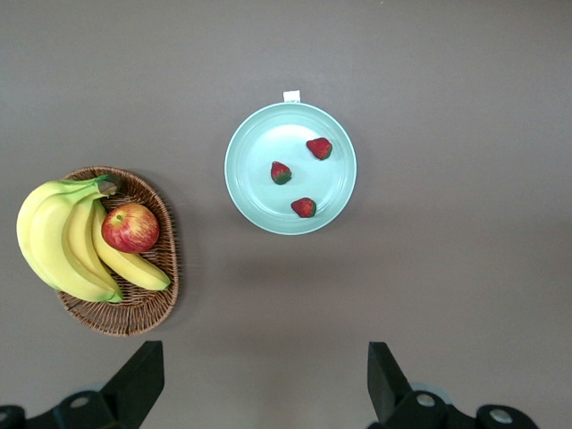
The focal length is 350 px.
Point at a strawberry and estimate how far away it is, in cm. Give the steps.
Pixel: (319, 149)
Edge pixels: (308, 148), (332, 148)
Size in pixels = 332 - 308 = 24 px
True size ~ 3.4 cm
Distance from the camera = focal length * true size / size in pixels = 350 * 3.4 / 24 = 49.6 cm
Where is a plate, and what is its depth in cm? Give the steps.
Pixel: (246, 192)
Edge pixels: (243, 121), (337, 216)
Size in pixels = sqrt((337 - 243)**2 + (216 - 121)**2) = 134 px
True size ~ 19.9 cm
Distance from the camera = focal length * true size / size in pixels = 350 * 19.9 / 134 = 52.0 cm
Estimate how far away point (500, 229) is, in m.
0.557
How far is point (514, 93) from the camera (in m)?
0.515
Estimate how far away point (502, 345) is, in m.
0.597
